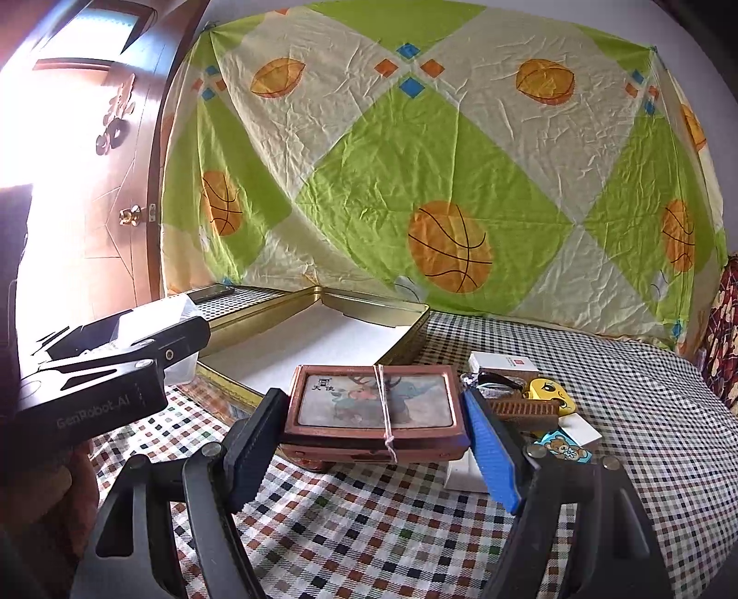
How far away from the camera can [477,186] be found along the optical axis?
425 millimetres

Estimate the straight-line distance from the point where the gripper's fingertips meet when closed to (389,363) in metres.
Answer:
0.119

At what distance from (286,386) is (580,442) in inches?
10.17

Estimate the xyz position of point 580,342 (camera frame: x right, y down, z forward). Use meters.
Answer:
(0.375, 0.046, 0.410)

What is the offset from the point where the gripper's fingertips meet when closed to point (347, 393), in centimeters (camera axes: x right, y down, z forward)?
(-1.1, -0.6, -1.8)

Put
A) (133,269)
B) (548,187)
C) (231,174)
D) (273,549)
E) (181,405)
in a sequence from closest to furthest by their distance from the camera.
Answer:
(273,549)
(181,405)
(548,187)
(231,174)
(133,269)

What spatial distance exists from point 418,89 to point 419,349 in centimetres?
46.1

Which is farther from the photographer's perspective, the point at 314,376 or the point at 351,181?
the point at 351,181

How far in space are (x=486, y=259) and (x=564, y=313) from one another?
0.190 m

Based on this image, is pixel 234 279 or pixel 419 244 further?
pixel 234 279

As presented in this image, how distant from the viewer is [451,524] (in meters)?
0.132

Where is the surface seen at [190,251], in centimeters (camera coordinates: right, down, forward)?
(-49.3, -17.7, 63.8)

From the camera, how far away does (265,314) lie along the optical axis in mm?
367

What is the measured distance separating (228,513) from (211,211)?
67.4 cm

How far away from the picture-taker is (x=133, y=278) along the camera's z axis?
66.2 cm

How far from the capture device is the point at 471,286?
48.1 centimetres

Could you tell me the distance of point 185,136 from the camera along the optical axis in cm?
51.1

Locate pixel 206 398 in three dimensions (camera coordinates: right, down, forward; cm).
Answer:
(-13.9, 6.8, 20.3)

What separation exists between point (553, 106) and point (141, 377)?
0.645m

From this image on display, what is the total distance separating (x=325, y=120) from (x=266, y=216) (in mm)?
239

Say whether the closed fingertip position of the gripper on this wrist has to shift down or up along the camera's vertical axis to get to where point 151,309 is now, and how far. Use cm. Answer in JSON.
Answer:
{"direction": "up", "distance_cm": 4.1}

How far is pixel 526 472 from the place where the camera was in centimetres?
6.0

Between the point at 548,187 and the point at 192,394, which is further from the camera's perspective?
the point at 548,187

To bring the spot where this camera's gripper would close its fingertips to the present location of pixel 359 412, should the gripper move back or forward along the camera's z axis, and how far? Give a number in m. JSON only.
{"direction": "back", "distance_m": 0.027}

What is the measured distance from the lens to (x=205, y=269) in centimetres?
64.2

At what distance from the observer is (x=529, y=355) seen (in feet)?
1.206

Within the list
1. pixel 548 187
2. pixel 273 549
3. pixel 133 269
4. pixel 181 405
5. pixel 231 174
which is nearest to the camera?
pixel 273 549
